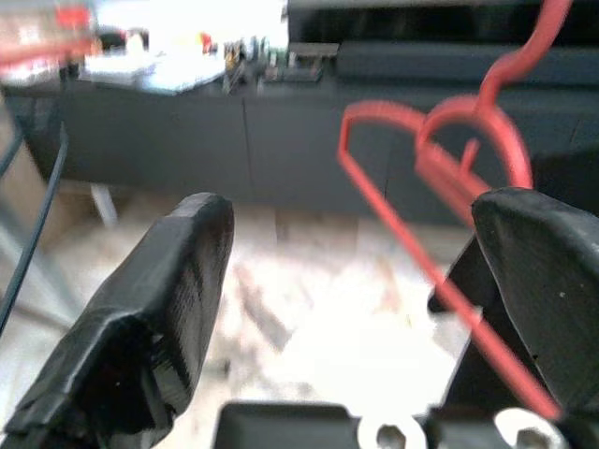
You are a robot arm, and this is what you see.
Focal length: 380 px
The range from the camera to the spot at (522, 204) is 82 millimetres.
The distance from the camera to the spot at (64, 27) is 1242 millimetres.
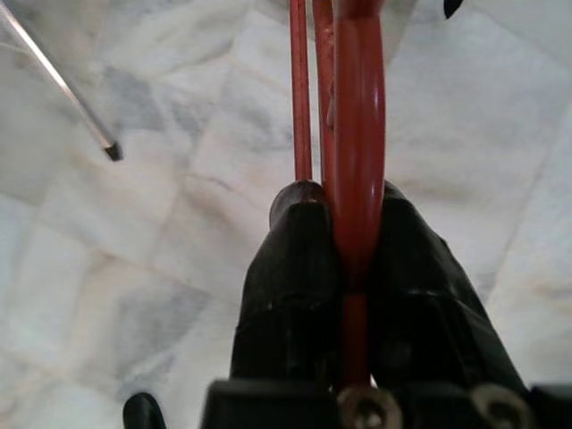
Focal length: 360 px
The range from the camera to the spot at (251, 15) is 783 millimetres.
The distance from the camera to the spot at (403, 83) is 723 millimetres.
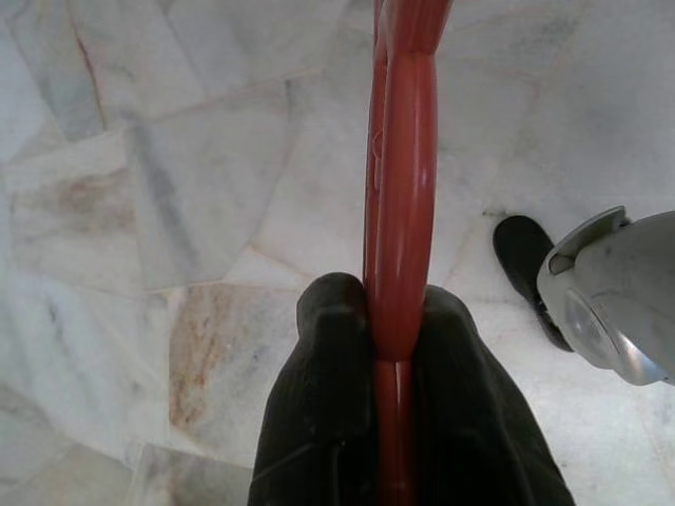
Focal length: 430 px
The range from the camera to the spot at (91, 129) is 888 millimetres.
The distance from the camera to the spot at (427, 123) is 66 millimetres.
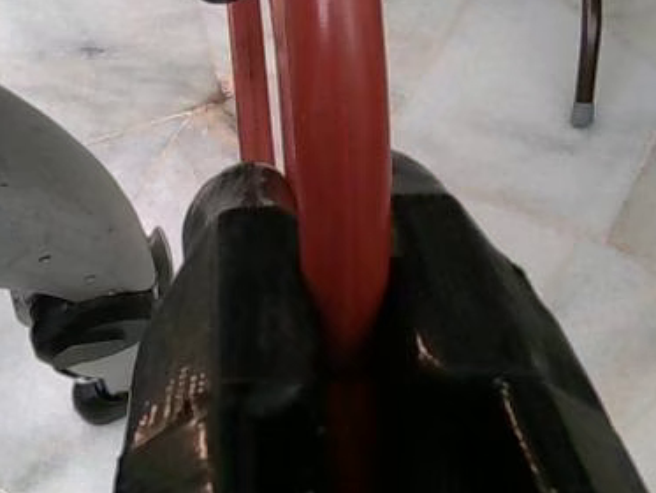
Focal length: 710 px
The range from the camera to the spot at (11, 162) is 256 millimetres.
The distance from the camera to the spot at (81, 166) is 300 millimetres.
